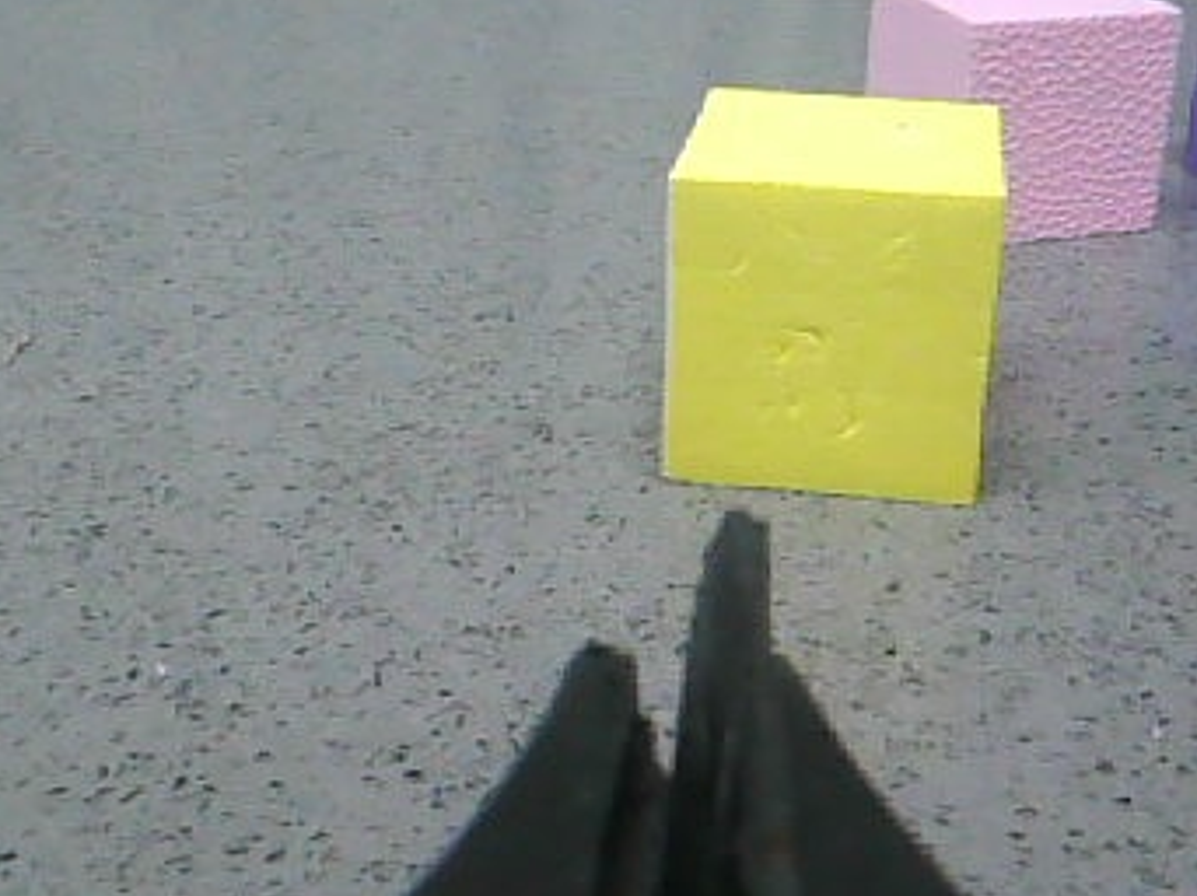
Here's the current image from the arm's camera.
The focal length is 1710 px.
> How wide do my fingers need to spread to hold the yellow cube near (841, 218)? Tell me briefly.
Best guess: 5.8 cm.
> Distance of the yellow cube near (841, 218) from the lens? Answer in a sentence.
The camera is 30.3 cm from the yellow cube near (841, 218).
